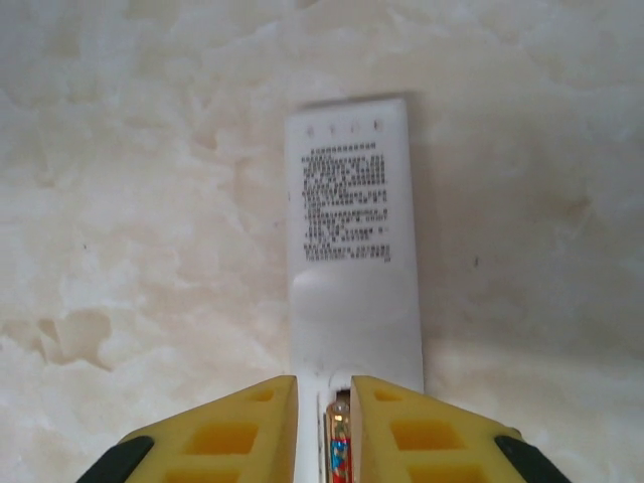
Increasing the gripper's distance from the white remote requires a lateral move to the left.
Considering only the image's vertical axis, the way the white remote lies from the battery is up.
